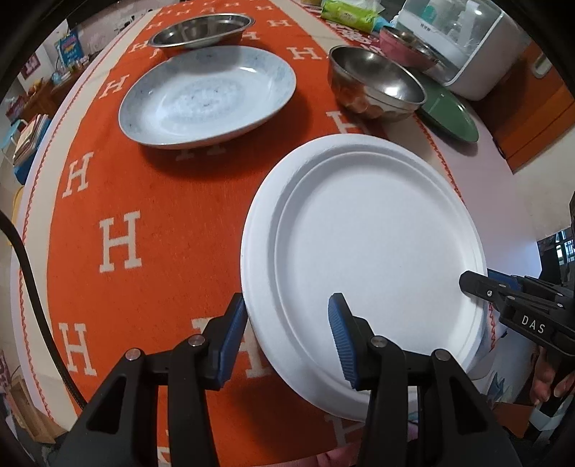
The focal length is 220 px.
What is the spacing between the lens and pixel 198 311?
0.447ft

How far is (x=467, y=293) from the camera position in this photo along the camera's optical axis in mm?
153

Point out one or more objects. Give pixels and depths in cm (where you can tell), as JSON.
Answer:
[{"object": "white paper plate", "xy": [363, 247], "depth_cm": 15.7}, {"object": "pink bowl", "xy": [406, 47]}, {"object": "blue-speckled ceramic plate", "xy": [206, 96], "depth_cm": 18.2}, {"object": "orange H-patterned cloth", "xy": [125, 215], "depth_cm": 14.6}, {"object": "deep steel bowl", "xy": [373, 84]}, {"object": "shallow steel dish", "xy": [201, 30]}]

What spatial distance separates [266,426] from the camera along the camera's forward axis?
0.118m

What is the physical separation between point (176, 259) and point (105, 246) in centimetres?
7.2

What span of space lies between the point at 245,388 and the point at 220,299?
0.065 metres

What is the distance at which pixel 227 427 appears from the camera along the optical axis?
11.4cm

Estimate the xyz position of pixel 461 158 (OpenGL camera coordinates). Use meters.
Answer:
(0.247, 0.119, -0.221)

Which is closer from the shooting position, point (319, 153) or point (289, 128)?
point (319, 153)

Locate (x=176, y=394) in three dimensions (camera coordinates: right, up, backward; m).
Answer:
(-0.033, -0.045, -0.049)

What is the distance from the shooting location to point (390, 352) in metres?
0.069

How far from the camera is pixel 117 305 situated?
12.7 cm

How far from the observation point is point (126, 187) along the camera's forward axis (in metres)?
0.152

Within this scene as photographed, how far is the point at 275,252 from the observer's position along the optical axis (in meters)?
0.133

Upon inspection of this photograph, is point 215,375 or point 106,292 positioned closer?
point 215,375

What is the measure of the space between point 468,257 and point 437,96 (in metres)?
0.300

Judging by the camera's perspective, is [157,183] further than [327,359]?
Yes

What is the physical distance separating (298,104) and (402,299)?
20.9cm
